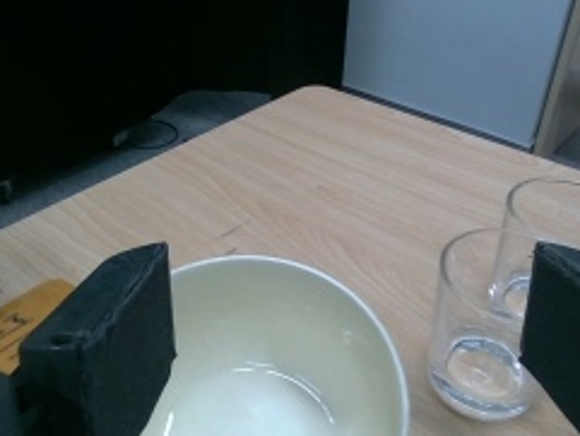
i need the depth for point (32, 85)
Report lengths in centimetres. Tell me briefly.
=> Point (32, 85) has a depth from the camera of 135.7 centimetres.
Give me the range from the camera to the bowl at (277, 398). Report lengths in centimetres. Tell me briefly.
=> The bowl at (277, 398) has a depth from the camera of 22.8 centimetres.
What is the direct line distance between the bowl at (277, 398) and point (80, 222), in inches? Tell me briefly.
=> The vector from the bowl at (277, 398) to point (80, 222) has a length of 11.3 inches.
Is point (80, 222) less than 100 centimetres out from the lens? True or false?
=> True.
